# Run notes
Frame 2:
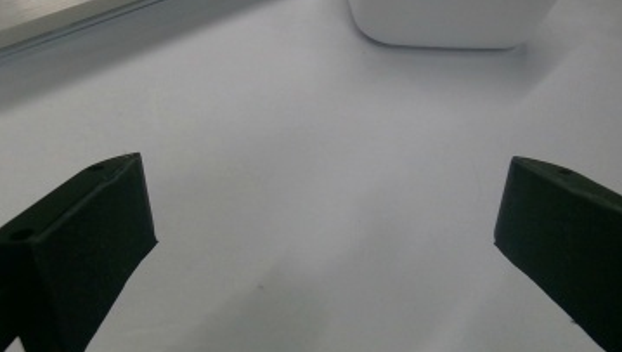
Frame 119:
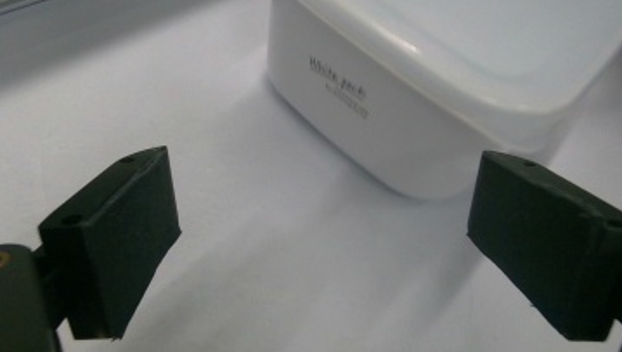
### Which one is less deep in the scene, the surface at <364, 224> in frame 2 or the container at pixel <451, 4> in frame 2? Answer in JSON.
{"estimate": "surface at <364, 224> in frame 2"}

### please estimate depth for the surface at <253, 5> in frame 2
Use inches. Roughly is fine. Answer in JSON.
{"estimate_in": 10}

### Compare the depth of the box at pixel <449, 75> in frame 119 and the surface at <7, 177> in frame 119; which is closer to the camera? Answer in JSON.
{"estimate": "box at pixel <449, 75> in frame 119"}

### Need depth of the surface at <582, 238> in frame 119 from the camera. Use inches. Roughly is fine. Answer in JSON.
{"estimate_in": 3}

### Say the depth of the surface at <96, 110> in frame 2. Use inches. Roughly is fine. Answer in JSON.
{"estimate_in": 7}

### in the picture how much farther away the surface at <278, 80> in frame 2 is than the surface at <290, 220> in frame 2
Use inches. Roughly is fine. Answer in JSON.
{"estimate_in": 2}

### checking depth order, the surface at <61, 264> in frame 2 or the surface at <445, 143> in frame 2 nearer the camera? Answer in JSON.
{"estimate": "surface at <61, 264> in frame 2"}

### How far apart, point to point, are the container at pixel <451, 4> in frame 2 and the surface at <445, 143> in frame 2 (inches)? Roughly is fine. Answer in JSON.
{"estimate_in": 3}

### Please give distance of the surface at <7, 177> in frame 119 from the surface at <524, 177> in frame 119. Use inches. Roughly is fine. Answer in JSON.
{"estimate_in": 6}

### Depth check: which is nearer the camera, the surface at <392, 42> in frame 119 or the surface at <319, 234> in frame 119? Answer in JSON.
{"estimate": "surface at <392, 42> in frame 119"}

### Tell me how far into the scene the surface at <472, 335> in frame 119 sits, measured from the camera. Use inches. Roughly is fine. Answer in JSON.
{"estimate_in": 5}

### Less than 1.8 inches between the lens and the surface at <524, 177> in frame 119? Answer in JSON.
{"estimate": false}

